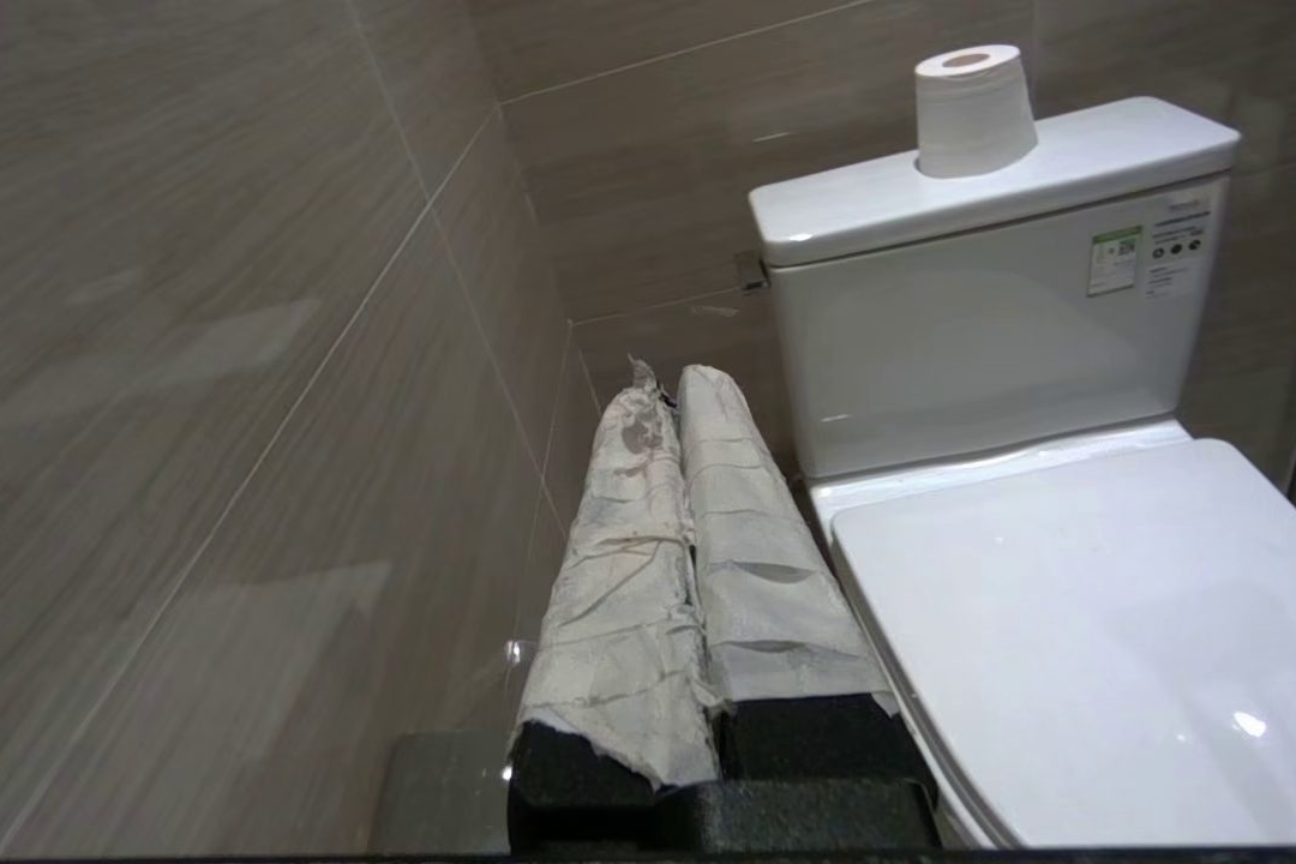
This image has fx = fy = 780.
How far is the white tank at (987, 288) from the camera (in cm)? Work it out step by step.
Real size ≈ 40.6 cm
Edge pixels: (780, 330), (1217, 243)
Size in pixels = √((1217 − 780)² + (330 − 243)²) = 446 px
Distance = focal length × real size ÷ size in pixels = 780 × 40.6 ÷ 446 = 71.0 cm
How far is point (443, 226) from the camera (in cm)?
64.5
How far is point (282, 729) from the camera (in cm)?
33.2
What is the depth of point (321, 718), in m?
0.360
